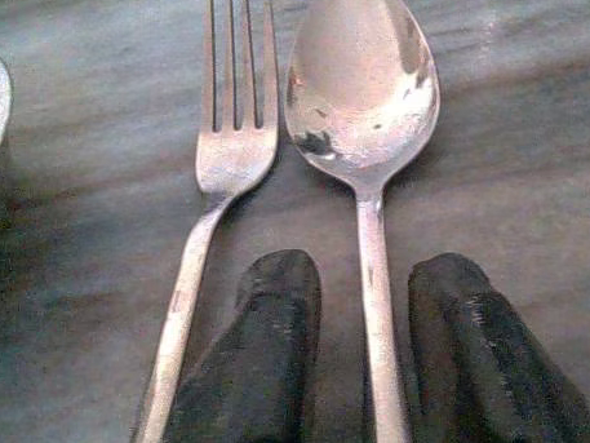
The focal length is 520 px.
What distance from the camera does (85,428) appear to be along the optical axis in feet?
0.312

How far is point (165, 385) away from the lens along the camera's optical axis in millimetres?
102

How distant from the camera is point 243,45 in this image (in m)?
0.160

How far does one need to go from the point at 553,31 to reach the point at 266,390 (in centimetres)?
13.0

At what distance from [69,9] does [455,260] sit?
18.6cm

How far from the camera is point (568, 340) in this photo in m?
0.086

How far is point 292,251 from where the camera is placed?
10.5 centimetres

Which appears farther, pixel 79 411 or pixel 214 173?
pixel 214 173

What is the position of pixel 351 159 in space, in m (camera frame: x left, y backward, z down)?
(-0.014, -0.131, -0.016)

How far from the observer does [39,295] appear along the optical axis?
0.389 ft

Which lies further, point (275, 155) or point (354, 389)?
point (275, 155)

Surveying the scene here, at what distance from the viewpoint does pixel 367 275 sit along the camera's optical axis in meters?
0.112

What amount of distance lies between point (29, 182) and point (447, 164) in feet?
0.358

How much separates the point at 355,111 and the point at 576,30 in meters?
0.065

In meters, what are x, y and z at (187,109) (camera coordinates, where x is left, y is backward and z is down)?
(0.030, -0.148, -0.031)

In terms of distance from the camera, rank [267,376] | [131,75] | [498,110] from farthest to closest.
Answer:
[131,75] > [498,110] > [267,376]

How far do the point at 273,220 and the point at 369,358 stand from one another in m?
0.040

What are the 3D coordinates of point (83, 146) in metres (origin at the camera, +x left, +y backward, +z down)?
(0.059, -0.150, -0.021)

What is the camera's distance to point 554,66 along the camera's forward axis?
0.132 meters

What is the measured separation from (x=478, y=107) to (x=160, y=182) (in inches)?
3.18

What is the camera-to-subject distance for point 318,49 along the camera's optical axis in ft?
0.488

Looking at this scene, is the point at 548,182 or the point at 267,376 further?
the point at 548,182

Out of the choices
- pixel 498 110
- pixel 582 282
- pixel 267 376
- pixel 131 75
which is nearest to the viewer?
pixel 267 376
